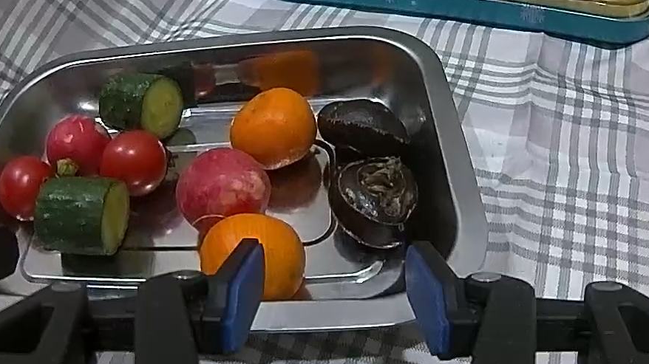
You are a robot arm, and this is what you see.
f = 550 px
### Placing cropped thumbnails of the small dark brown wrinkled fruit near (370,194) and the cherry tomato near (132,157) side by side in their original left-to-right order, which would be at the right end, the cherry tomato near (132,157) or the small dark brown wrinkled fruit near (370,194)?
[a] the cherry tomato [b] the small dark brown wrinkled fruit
b

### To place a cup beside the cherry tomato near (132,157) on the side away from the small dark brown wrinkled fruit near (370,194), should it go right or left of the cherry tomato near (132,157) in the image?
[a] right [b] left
b

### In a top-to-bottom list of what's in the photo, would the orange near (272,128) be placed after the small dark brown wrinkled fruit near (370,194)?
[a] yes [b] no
b

